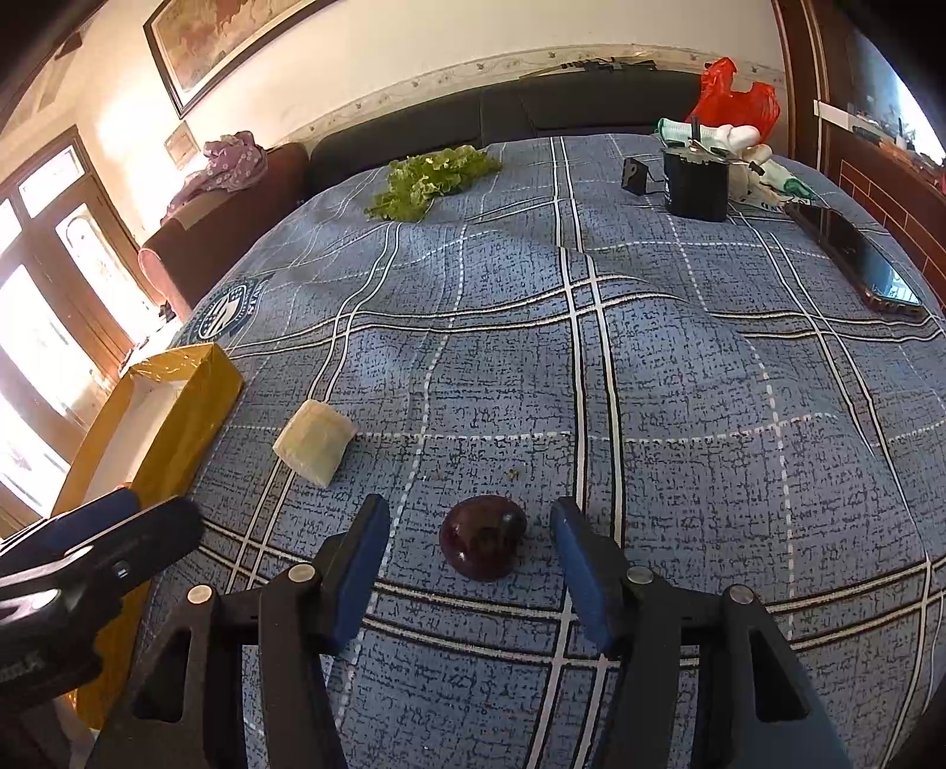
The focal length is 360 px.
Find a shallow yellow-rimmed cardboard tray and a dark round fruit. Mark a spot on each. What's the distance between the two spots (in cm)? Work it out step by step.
Shallow yellow-rimmed cardboard tray: at (182, 417), depth ≈ 18.3 cm
Dark round fruit: at (480, 532), depth ≈ 10.8 cm
Difference across the image ≈ 19.3 cm
Depth difference = 18.3 − 10.8 = 7.5 cm
Straight-line distance = √(difference across the image² + depth difference²) = √(19.3² + 7.5²) = 20.7 cm
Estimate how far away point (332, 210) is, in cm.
44.9
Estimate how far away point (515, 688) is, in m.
0.090
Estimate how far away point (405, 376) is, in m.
0.181
